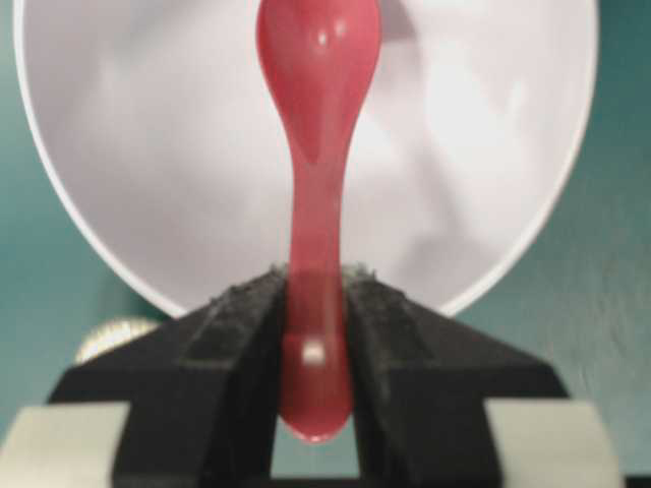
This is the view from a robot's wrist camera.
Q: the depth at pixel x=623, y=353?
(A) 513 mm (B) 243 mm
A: (B) 243 mm
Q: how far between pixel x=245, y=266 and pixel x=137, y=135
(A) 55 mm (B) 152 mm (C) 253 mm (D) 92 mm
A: (A) 55 mm
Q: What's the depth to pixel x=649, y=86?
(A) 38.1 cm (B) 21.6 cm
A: (B) 21.6 cm
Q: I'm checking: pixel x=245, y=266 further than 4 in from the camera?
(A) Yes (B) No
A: (A) Yes
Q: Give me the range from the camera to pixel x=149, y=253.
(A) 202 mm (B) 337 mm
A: (A) 202 mm
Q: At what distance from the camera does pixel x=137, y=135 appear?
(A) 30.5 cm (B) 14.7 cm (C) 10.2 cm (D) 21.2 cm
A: (D) 21.2 cm
